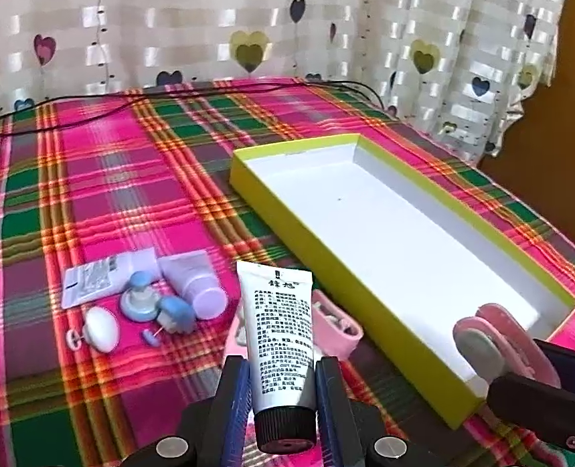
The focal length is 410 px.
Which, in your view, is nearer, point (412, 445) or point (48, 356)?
point (412, 445)

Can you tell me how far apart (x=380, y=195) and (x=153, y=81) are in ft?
1.374

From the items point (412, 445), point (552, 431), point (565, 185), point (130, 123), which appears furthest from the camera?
point (565, 185)

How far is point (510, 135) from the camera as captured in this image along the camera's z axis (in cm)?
105.1

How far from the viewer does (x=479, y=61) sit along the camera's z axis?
2.807 ft

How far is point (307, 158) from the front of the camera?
0.409 metres

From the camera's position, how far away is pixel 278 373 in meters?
0.117

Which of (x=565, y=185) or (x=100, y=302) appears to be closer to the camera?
(x=100, y=302)

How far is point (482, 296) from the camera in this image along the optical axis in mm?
297

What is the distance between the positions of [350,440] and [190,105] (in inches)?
20.94

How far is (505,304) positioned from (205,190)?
274mm

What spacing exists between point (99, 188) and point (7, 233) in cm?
9.8

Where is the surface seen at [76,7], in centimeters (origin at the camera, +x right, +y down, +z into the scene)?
(-30.3, -33.5, 47.9)

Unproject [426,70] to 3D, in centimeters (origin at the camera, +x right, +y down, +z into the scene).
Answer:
(30.6, -36.5, 83.2)

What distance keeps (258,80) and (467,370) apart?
1.882ft

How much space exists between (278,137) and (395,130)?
184mm

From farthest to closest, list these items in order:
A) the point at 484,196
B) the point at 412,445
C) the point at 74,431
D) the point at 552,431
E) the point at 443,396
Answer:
the point at 484,196, the point at 443,396, the point at 74,431, the point at 552,431, the point at 412,445

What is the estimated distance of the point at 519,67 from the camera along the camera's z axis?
86.0 centimetres

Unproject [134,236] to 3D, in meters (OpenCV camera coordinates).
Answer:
(-0.118, 0.001, 0.303)

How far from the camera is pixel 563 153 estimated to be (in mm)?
937

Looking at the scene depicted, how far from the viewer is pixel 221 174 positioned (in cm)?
39.2

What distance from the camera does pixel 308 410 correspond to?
0.110 m

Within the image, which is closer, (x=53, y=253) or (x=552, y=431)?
(x=552, y=431)
